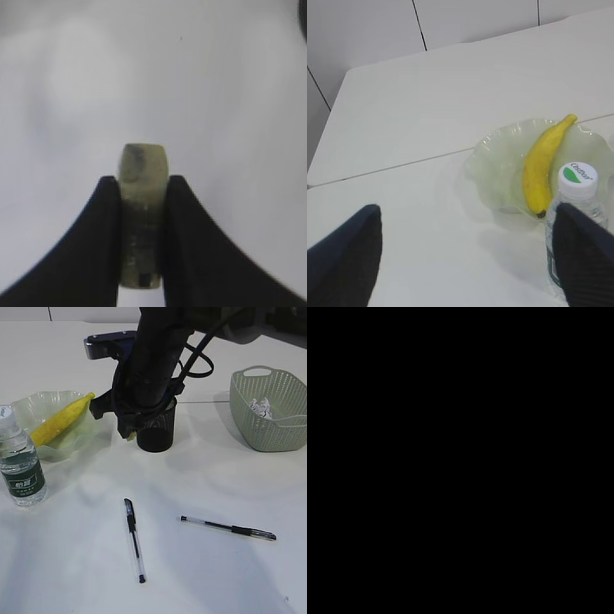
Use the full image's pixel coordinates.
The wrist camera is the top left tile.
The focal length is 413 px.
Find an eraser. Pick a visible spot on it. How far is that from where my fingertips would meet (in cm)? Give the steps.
Where the fingertips would meet: at (139, 188), depth ≈ 12.1 cm
Eraser: at (142, 202), depth ≈ 10.2 cm
Forward = object depth - fingertip depth = 10.2 - 12.1 = -1.9 cm
Right of the fingertips ≈ 0.1 cm
Down from the fingertips ≈ 0.0 cm
Straight-line distance = sqrt(forward^2 + right^2 + down^2) = sqrt((-1.9)^2 + 0.1^2 + 0.0^2) = 1.9 cm
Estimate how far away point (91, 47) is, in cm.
26.0
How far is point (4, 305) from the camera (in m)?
0.062
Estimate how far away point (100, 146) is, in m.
0.260
